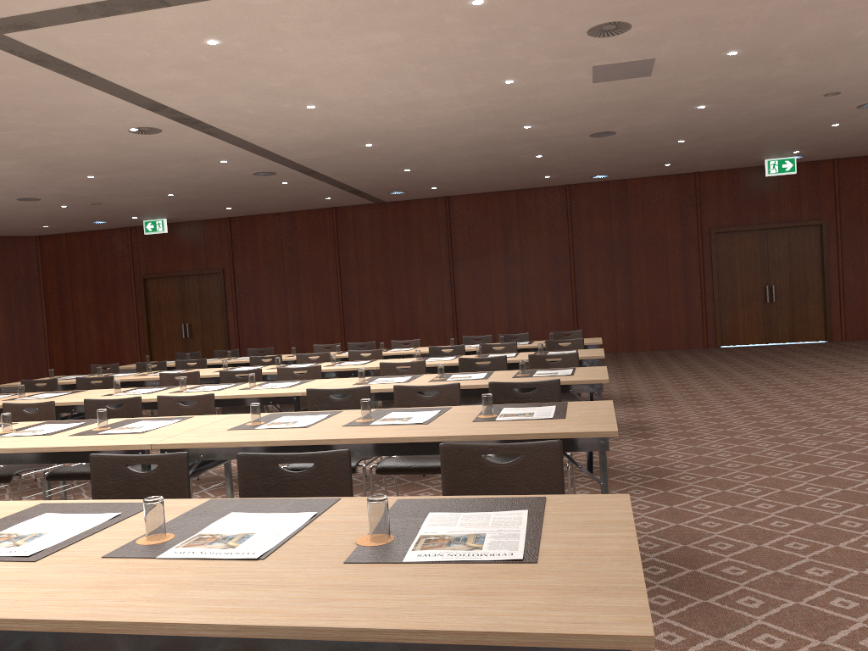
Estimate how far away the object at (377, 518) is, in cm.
195.4
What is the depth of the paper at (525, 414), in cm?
392.2
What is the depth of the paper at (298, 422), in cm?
417.6
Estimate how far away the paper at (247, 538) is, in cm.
209.1
